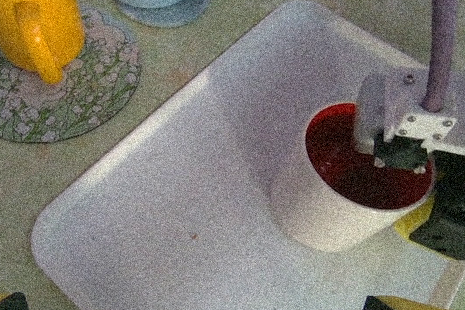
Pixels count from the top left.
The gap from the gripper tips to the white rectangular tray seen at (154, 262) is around 0.17 metres.
